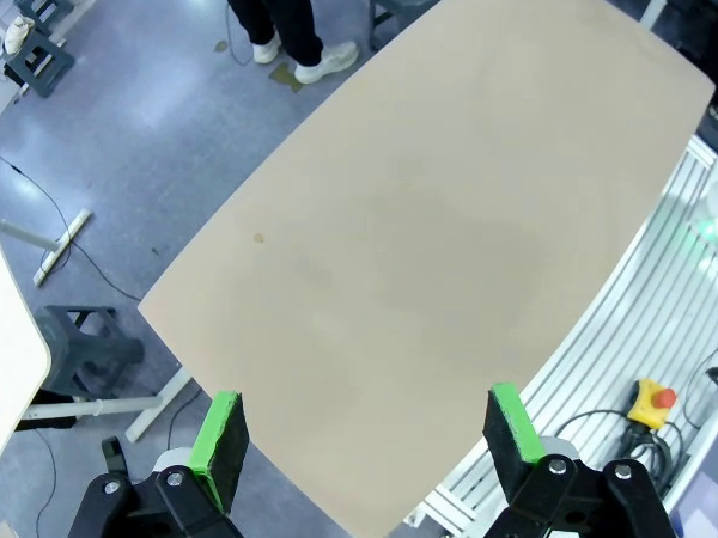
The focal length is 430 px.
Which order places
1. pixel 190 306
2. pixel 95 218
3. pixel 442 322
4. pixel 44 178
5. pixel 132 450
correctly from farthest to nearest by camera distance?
1. pixel 44 178
2. pixel 95 218
3. pixel 132 450
4. pixel 190 306
5. pixel 442 322

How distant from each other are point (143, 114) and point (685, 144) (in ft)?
7.439

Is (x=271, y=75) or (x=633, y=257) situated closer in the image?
(x=633, y=257)

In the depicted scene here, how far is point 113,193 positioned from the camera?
6.197 feet

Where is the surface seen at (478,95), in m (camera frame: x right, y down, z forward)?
(0.220, -0.326, 0.747)

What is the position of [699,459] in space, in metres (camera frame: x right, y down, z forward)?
(0.672, 0.374, 0.607)

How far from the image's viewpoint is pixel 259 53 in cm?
182.5

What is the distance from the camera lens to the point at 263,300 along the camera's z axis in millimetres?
716

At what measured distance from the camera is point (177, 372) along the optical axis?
1.598m

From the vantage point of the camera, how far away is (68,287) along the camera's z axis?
1815mm

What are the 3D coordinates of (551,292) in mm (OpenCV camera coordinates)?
(308, 37, 653)

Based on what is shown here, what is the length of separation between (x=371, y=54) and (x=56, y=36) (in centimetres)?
251.4

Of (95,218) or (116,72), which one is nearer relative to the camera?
(95,218)

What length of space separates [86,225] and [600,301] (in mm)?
2164

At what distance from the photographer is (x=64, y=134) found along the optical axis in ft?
6.775

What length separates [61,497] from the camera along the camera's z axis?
1.607 metres

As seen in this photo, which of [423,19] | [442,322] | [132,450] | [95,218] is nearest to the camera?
[442,322]

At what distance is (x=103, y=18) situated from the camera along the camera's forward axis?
2279 millimetres

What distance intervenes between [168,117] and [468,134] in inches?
68.36

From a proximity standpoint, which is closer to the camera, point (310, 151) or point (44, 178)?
point (310, 151)

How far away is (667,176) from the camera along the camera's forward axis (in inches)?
26.06

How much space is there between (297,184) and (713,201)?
911 millimetres

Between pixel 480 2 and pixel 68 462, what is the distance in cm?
242.5
